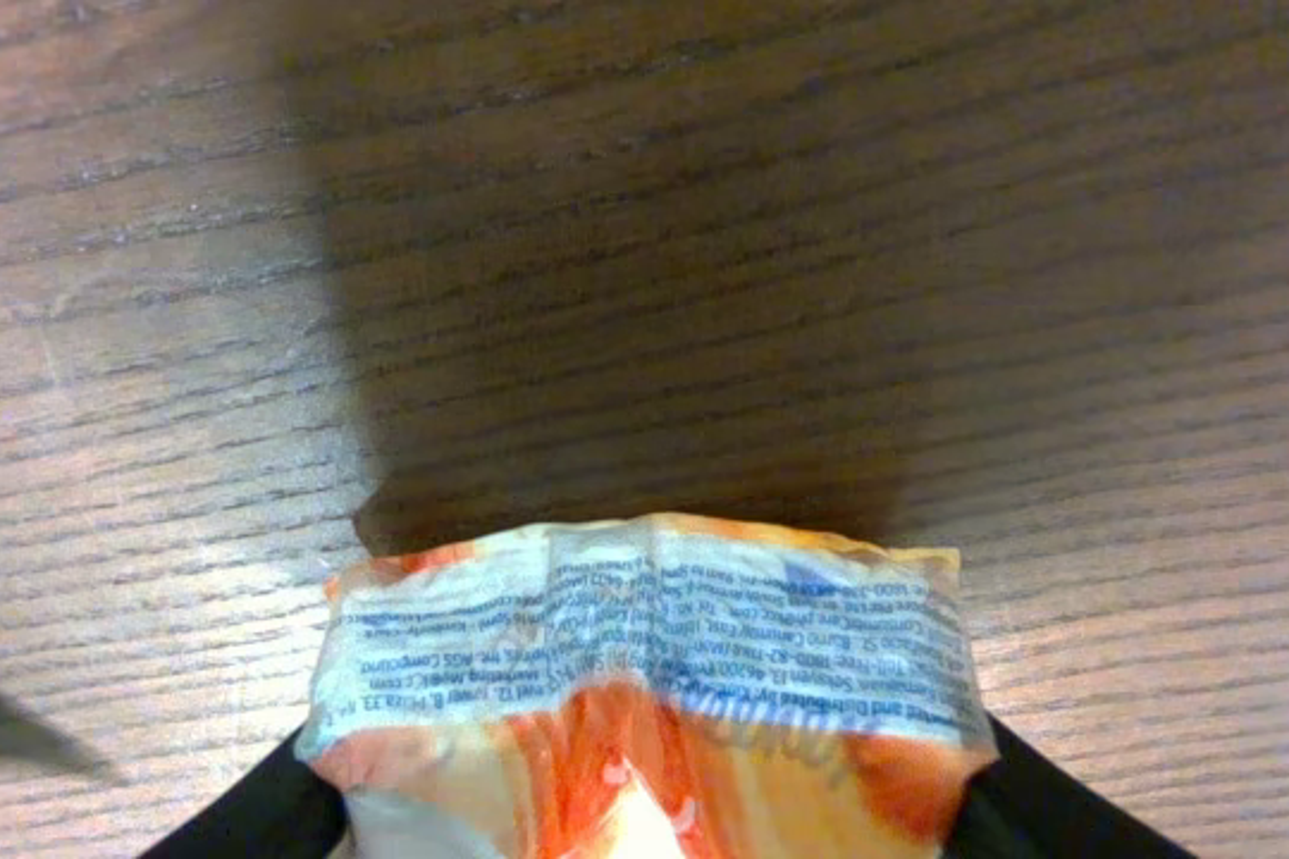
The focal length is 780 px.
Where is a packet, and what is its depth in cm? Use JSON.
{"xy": [667, 683], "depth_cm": 6.6}
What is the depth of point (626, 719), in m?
0.07
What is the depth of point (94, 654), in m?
0.10
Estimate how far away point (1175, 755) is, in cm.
10.8
